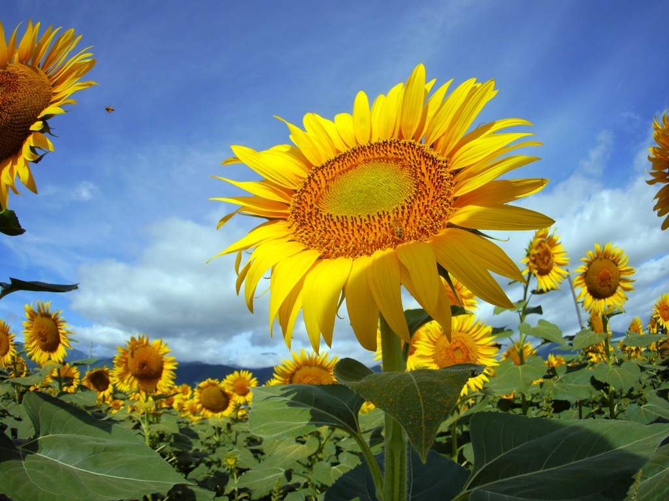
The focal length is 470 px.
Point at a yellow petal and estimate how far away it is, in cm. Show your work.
Pixel: (499, 218)
Opposite edges: (451, 216), (554, 220)
Apparent size = sqrt((554 - 451)^2 + (220 - 216)^2) = 103 px
Real size: about 7.2 cm
Depth = focal length * real size / apparent size = 470 * 7.2 / 103 = 32.9 cm
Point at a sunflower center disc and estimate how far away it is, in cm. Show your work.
Pixel: (372, 198)
Opposite edges: (289, 222), (451, 175)
Apparent size = sqrt((451 - 289)^2 + (222 - 175)^2) = 169 px
Real size: about 14.7 cm
Depth = focal length * real size / apparent size = 470 * 14.7 / 169 = 40.9 cm
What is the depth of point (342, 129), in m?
0.46
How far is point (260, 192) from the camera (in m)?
0.43
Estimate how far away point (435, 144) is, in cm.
40.9
